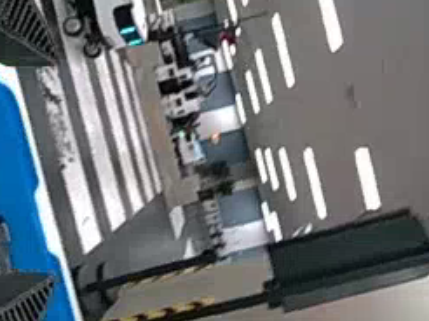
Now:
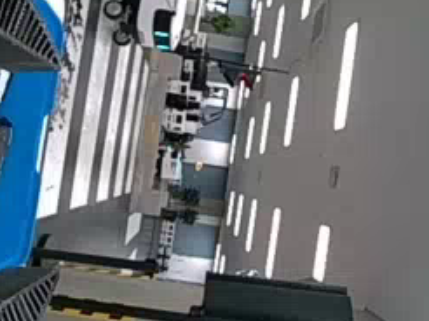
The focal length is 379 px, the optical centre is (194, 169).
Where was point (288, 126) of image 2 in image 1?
[286, 65]
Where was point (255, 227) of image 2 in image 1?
[292, 174]
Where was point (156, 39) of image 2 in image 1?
[125, 37]
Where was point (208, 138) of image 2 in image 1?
[213, 108]
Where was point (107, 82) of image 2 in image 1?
[97, 98]
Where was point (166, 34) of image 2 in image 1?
[132, 27]
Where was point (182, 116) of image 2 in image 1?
[180, 98]
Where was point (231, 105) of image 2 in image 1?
[222, 68]
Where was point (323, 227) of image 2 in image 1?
[360, 149]
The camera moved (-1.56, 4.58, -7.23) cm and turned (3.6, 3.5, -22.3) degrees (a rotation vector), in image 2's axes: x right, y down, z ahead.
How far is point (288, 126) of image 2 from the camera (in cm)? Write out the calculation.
Same point in image 1: (286, 65)
Lens distortion: small
With the camera's turn undone = (286, 65) rotated by (-3.6, -3.5, 22.3) degrees = (288, 128)
Shift in y = 128 − 126 = 2 px, too small to triangulate
Depth ≈ 661.3 cm
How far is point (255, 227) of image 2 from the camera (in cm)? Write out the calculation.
Same point in image 1: (292, 174)
Lens distortion: small
With the camera's turn undone = (292, 174) rotated by (-3.6, -3.5, 22.3) degrees = (255, 229)
Shift in y = 229 − 227 = 2 px, too small to triangulate
Depth ≈ 781.7 cm
